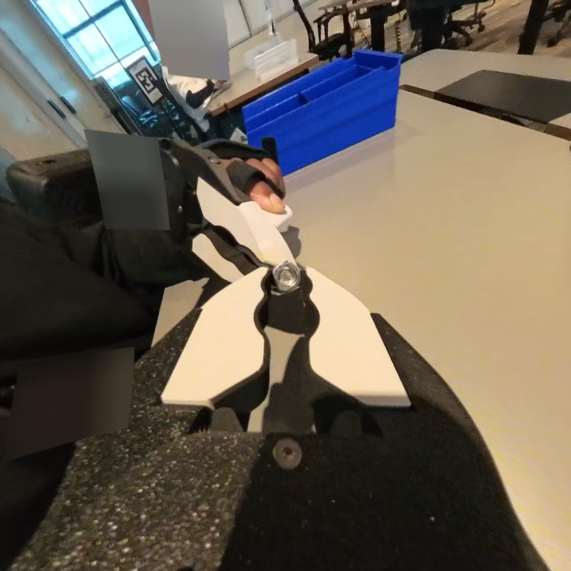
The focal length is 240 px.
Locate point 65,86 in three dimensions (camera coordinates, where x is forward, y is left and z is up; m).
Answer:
(2.638, 2.419, 2.186)

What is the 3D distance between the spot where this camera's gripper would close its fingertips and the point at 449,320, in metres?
0.166

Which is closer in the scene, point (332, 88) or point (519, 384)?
point (519, 384)

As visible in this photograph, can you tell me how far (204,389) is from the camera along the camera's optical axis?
6.4cm

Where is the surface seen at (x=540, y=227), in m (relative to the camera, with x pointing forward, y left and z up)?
(0.235, -0.250, 0.057)

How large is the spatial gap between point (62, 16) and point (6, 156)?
4.206 m

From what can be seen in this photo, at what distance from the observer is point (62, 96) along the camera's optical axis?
98.87 inches

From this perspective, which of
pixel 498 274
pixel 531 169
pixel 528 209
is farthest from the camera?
pixel 531 169

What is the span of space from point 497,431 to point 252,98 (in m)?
1.990

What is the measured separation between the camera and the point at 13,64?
204.2 centimetres

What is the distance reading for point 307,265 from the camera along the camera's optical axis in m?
0.313

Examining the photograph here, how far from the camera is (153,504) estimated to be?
4.2cm

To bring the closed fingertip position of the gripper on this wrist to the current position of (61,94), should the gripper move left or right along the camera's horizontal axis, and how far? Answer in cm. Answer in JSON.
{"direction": "left", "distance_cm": 235.7}

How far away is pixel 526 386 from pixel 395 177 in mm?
307

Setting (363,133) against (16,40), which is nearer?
(363,133)

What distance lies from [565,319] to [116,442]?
0.282 metres

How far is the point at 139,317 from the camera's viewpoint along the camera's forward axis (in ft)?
1.143

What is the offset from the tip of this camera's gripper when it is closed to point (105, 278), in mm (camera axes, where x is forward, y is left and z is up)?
(217, 270, -1)

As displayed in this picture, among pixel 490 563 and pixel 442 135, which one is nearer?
pixel 490 563

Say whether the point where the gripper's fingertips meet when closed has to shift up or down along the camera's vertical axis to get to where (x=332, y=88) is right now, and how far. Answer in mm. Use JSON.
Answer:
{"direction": "up", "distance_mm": 446}

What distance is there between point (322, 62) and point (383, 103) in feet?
13.621

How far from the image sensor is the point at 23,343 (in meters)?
0.253

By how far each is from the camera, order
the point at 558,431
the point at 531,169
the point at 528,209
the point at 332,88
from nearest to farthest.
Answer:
the point at 558,431 → the point at 528,209 → the point at 531,169 → the point at 332,88

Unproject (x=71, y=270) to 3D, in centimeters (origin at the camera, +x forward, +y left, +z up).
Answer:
(31.9, 28.5, 2.0)

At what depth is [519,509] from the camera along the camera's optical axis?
136mm

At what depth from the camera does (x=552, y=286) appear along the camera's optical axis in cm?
19.9

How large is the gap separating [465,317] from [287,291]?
0.172m
